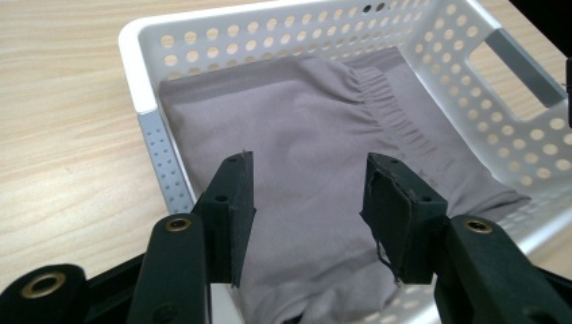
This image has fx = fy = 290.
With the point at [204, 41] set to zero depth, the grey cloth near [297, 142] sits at 4.3 centimetres.
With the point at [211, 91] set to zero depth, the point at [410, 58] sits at 10.0 centimetres.
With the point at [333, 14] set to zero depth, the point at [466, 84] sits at 4.8 centimetres.
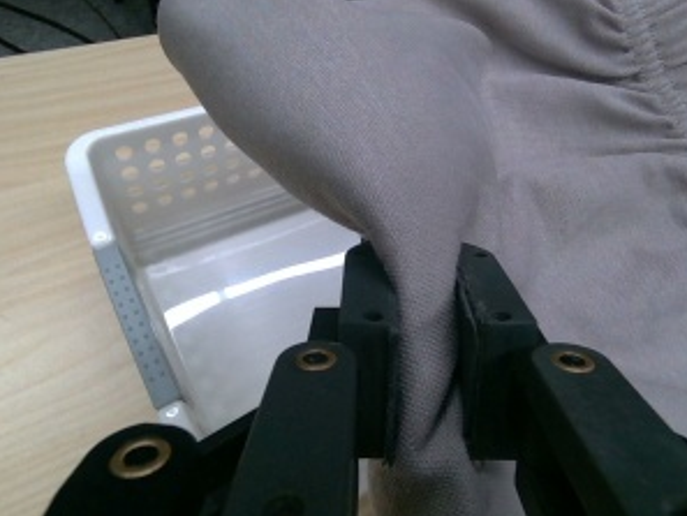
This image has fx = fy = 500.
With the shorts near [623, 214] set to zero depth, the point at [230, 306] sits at 15.6 centimetres.
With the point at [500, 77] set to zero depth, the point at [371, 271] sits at -7.4 centimetres.
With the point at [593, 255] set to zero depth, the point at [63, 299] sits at 14.8 centimetres.
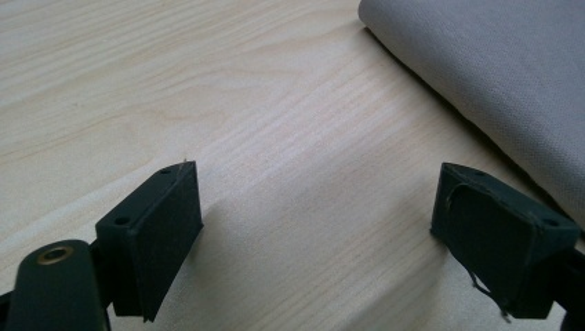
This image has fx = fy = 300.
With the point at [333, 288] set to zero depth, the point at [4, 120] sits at 3.0 centimetres.
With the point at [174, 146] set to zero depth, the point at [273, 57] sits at 2.2 centimetres.
